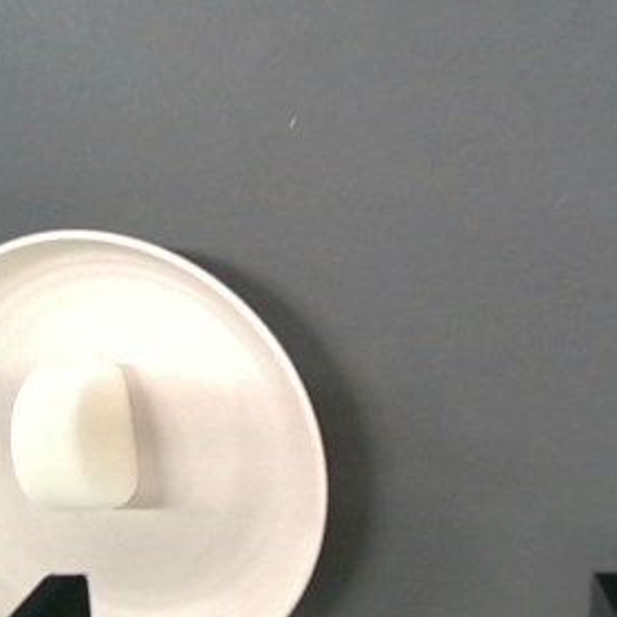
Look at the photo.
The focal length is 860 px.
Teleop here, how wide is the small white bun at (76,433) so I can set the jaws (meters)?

about 0.050 m

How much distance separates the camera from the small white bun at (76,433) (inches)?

about 13.0 in

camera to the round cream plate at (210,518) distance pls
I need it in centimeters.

about 36.8 cm

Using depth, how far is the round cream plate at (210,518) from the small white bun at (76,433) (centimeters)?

about 7.3 cm

